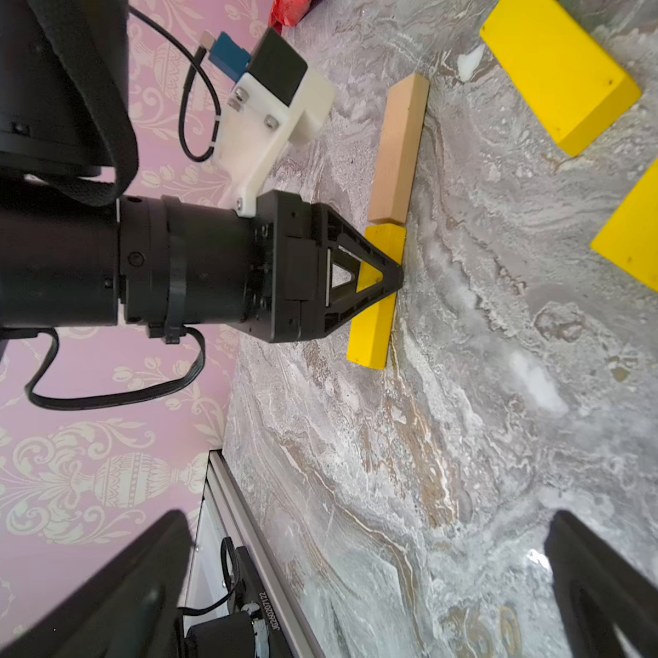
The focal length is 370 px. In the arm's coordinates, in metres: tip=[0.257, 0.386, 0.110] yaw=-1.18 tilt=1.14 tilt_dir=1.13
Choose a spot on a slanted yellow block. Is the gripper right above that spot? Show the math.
Slanted yellow block: at (569, 78)
Going straight down, the gripper lands at: (566, 501)
Gap right in the image ≈ 0.034 m
Gap up in the image ≈ 0.156 m
Image right, in the arm's axes = (cos(yaw), sin(yaw)) = (cos(-1.18), sin(-1.18)) = (0.381, -0.925)
Image up, in the arm's axes = (-sin(yaw), cos(yaw)) = (0.925, 0.381)
Move = gap right × image right + gap up × image up = 0.034 × (0.381, -0.925) + 0.156 × (0.925, 0.381) = (0.157, 0.028) m
Target = tip + move = (0.257, 0.386) + (0.157, 0.028) = (0.414, 0.414) m
Length of the move = √(0.157² + 0.028²) = 0.159 m
Lined up (within 0.02 m)? 0.159 ≥ 0.02, so no
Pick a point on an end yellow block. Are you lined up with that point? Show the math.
End yellow block: at (372, 325)
Going straight down, the gripper lands at: (566, 501)
Gap right in the image ≈ -0.107 m
Gap up in the image ≈ 0.089 m
Image right, in the arm's axes = (cos(yaw), sin(yaw)) = (cos(-1.18), sin(-1.18)) = (0.381, -0.925)
Image up, in the arm's axes = (-sin(yaw), cos(yaw)) = (0.925, 0.381)
Move = gap right × image right + gap up × image up = -0.107 × (0.381, -0.925) + 0.089 × (0.925, 0.381) = (0.042, 0.133) m
Target = tip + move = (0.257, 0.386) + (0.042, 0.133) = (0.299, 0.519) m
Length of the move = √(0.042² + 0.133²) = 0.139 m
Lined up (within 0.02 m)? 0.139 ≥ 0.02, so no
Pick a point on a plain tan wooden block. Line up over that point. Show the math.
Plain tan wooden block: at (408, 97)
Going straight down, the gripper lands at: (566, 501)
Gap right in the image ≈ -0.059 m
Gap up in the image ≈ 0.221 m
Image right, in the arm's axes = (cos(yaw), sin(yaw)) = (cos(-1.18), sin(-1.18)) = (0.381, -0.925)
Image up, in the arm's axes = (-sin(yaw), cos(yaw)) = (0.925, 0.381)
Move = gap right × image right + gap up × image up = -0.059 × (0.381, -0.925) + 0.221 × (0.925, 0.381) = (0.182, 0.139) m
Target = tip + move = (0.257, 0.386) + (0.182, 0.139) = (0.439, 0.525) m
Length of the move = √(0.182² + 0.139²) = 0.229 m
Lined up before moving (within 0.02 m)? 0.229 ≥ 0.02, so no
